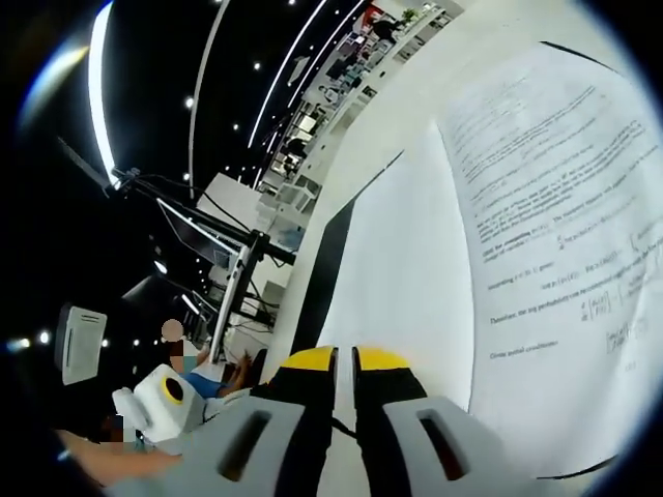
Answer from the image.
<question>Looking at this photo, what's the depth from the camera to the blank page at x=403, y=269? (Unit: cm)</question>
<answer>Estimated at 16.1 cm.</answer>
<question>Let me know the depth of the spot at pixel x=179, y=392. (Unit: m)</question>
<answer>Its depth is about 0.126 m.</answer>
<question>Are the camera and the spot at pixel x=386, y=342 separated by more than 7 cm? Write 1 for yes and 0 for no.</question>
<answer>1</answer>
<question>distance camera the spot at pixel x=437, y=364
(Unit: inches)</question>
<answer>Close to 3.7 in.</answer>
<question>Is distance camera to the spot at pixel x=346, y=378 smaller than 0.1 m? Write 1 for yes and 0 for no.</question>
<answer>0</answer>
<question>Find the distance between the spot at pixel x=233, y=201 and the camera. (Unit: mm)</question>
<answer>4047 mm, roughly.</answer>
